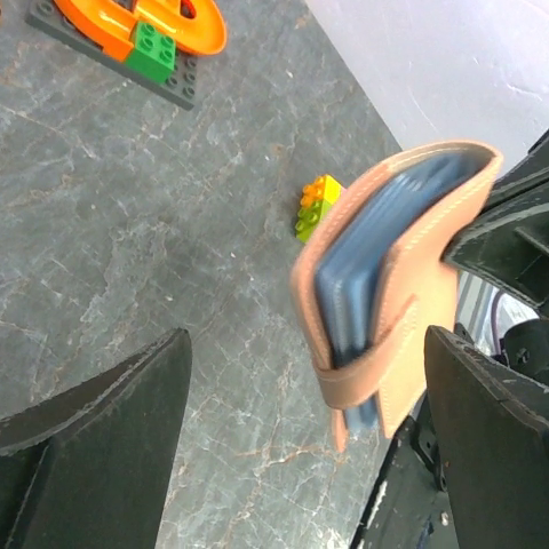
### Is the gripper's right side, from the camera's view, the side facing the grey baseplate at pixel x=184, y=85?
no

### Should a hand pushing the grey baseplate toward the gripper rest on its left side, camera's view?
yes

